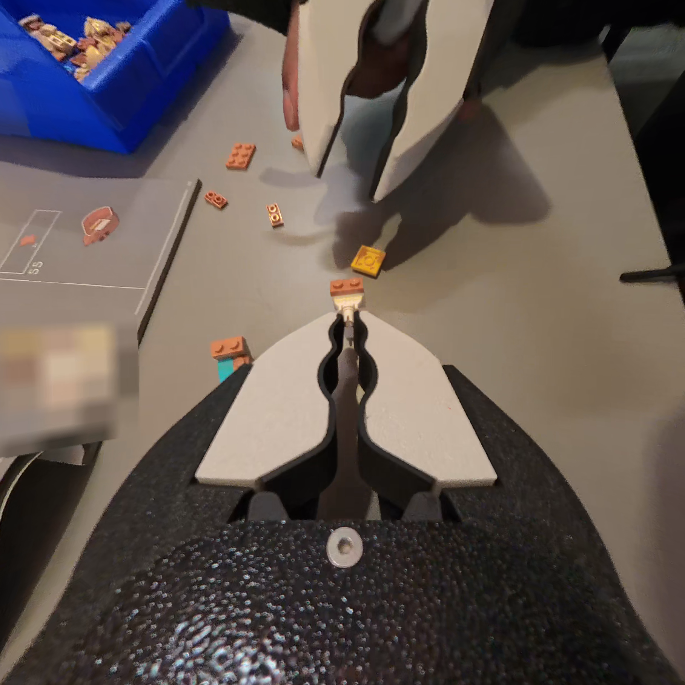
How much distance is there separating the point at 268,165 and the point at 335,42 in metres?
0.122

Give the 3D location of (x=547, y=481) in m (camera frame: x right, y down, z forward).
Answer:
(0.042, 0.029, 0.062)

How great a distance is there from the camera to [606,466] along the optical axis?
0.133m

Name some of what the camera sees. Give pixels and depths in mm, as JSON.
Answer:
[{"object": "yellow square tile", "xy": [368, 261], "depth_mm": 181}, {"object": "brown two-stud plate", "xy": [346, 286], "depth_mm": 144}, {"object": "grey table", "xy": [496, 331], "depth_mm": 161}]

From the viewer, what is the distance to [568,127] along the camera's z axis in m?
0.206

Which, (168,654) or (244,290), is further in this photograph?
(244,290)

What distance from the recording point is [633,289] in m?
0.160

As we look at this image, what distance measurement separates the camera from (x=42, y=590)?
0.466 feet

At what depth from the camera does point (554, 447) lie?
138 millimetres

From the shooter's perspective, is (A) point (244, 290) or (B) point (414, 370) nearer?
(B) point (414, 370)

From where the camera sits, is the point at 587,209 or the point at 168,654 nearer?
the point at 168,654

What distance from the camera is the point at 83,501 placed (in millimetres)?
154

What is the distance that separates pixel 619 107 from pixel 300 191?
0.757 ft

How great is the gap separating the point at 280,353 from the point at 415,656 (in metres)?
0.077

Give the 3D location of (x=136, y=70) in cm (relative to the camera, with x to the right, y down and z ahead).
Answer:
(-14.5, -19.2, 21.6)

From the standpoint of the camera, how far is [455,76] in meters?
0.128

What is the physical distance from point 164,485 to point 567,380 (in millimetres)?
170

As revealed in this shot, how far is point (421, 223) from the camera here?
0.630 feet
